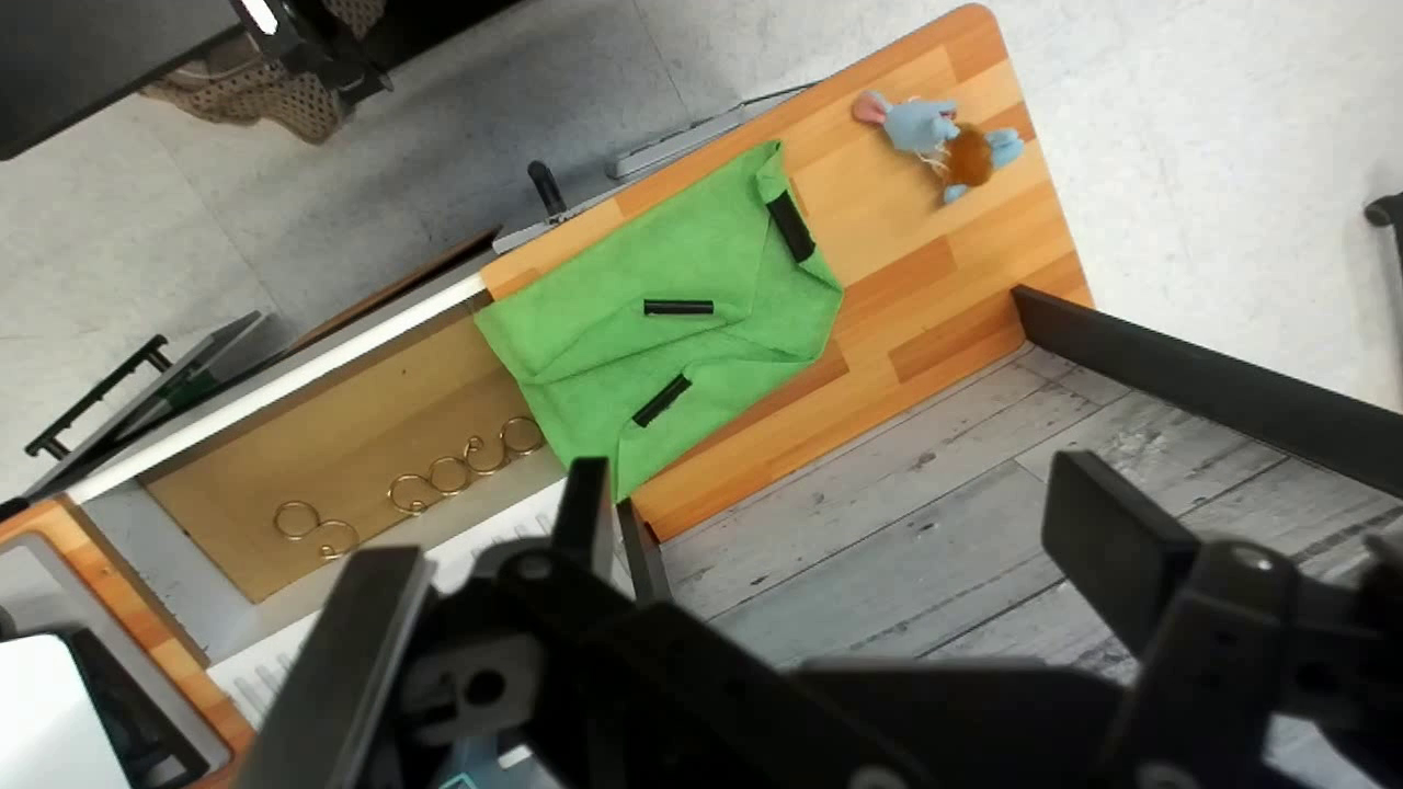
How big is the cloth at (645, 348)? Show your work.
Physical size: about 22.0 cm
Endpoints: (534, 415), (794, 259)
Apparent size = sqrt((794 - 534)^2 + (415 - 259)^2) = 303 px
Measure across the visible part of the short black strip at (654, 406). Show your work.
Physical size: about 4.7 cm
Endpoints: (636, 423), (686, 379)
Apparent size = sqrt((686 - 636)^2 + (423 - 379)^2) = 67 px
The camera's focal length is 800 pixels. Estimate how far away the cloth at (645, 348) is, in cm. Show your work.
Distance from the camera = focal length * physical size / apparent size = 800 * 22.0 / 303 = 58.1 cm
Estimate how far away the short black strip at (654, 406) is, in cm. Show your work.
Distance from the camera = focal length * physical size / apparent size = 800 * 4.7 / 67 = 56.1 cm
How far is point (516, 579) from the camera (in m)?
0.11
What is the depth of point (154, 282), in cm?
106.3
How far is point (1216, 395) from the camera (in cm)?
42.8
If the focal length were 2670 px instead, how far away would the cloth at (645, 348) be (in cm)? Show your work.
Distance from the camera = focal length * physical size / apparent size = 2670 * 22.0 / 303 = 193.9 cm
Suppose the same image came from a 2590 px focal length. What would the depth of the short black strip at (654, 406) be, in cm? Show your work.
Distance from the camera = focal length * physical size / apparent size = 2590 * 4.7 / 67 = 181.7 cm
